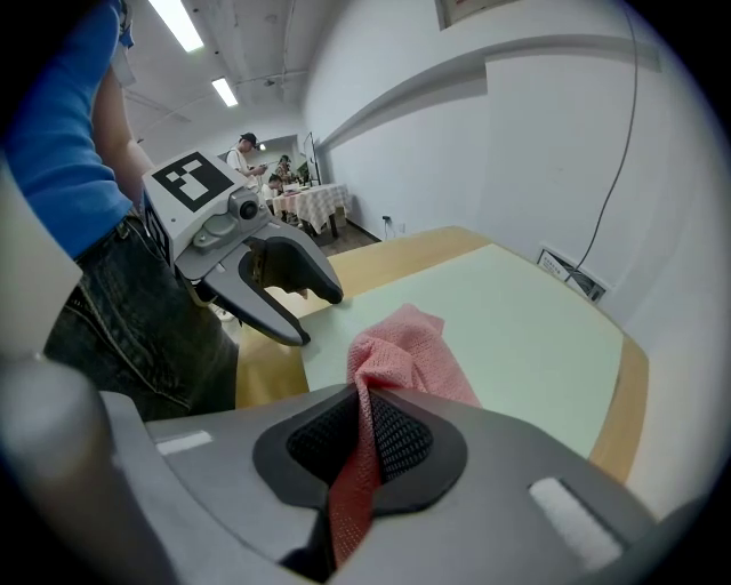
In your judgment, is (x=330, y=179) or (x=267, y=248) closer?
(x=267, y=248)

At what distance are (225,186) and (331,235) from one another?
2648 mm

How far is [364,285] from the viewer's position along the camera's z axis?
29.8 cm

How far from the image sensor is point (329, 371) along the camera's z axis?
12.2cm

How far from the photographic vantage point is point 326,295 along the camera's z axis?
17.6 cm

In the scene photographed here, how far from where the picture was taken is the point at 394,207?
154.3cm

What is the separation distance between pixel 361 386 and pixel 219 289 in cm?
12.3

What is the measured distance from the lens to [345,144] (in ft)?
6.268

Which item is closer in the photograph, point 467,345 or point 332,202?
point 467,345

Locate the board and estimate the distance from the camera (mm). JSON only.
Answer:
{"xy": [514, 321], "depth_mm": 133}

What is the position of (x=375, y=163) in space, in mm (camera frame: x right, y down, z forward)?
(118, -1382, 1539)

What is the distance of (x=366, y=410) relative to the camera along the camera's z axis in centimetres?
9.6

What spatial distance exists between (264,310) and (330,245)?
92.91 inches

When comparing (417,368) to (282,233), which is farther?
(282,233)

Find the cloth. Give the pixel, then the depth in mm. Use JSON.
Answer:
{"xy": [400, 349], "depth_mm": 121}

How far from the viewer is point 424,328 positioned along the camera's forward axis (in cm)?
13.3

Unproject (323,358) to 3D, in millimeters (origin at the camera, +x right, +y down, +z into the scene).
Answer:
(-32, 49, 132)

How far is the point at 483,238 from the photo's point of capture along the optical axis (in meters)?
0.413

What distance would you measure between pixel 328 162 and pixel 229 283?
3.720 m
